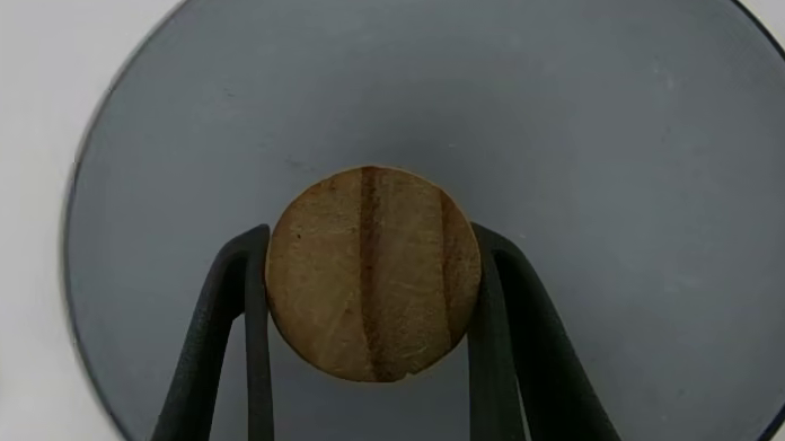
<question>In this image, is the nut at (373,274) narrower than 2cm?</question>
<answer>No.</answer>
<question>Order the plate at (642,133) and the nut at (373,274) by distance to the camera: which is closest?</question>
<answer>The nearer one is the nut.</answer>
